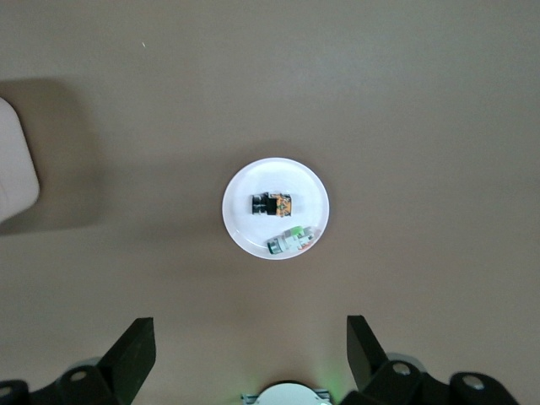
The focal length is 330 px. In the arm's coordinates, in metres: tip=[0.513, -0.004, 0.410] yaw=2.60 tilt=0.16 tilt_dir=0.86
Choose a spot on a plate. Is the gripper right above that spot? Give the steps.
Plate: pixel (272, 175)
Going straight down, the gripper lands at: (269, 174)
Gap right in the picture ≈ 0.006 m
Gap up in the picture ≈ -0.001 m
Picture right, in the arm's axes = (cos(yaw), sin(yaw)) = (cos(2.60), sin(2.60)) = (-0.857, 0.516)
Picture up, in the arm's axes = (-sin(yaw), cos(yaw)) = (-0.516, -0.857)
Move = gap right × picture right + gap up × picture up = 0.006 × (-0.857, 0.516) + (-0.001) × (-0.516, -0.857) = (-0.005, 0.004) m
New position = tip + move = (0.513, -0.004) + (-0.005, 0.004) = (0.508, 0.000) m
Distance to move = √((-0.005)² + 0.004²) = 0.006 m
Lined up (within 0.02 m)? 0.006 < 0.02, so yes
